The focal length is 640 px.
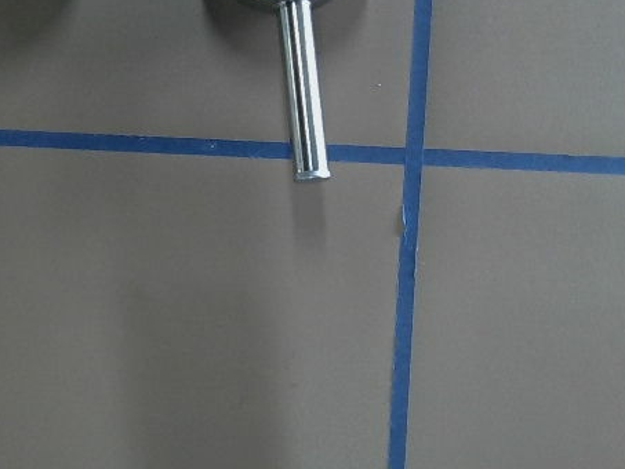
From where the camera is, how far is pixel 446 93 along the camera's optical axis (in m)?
0.370

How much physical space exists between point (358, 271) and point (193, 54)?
0.161 metres

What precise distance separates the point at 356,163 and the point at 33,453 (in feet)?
0.861

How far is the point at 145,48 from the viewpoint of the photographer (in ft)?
1.219

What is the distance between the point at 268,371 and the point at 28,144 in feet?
0.653

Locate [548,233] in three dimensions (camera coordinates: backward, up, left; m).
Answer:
(-0.374, 0.001, -0.135)

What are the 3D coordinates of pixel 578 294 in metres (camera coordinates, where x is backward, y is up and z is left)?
(-0.376, -0.034, -0.153)

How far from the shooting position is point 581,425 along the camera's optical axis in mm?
380

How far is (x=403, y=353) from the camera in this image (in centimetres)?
38.0

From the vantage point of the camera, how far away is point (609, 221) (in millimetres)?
373

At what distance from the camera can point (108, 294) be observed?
381 mm

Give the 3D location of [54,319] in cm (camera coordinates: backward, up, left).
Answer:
(-38.2, -5.1, 15.6)

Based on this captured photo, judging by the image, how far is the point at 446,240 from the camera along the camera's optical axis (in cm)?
37.5

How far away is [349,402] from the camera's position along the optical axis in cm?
38.2

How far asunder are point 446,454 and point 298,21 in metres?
0.259

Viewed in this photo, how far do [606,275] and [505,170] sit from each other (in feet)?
0.271

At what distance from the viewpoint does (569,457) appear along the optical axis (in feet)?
1.251

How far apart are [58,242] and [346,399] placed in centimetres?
19.6
